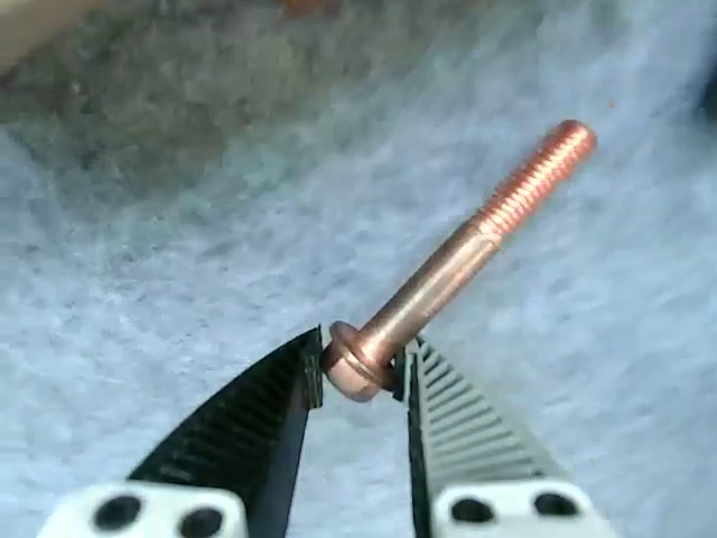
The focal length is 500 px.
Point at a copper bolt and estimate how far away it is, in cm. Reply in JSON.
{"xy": [447, 269], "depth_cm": 10.8}
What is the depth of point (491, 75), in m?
0.102
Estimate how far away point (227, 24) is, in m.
0.098
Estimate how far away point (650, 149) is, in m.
0.111
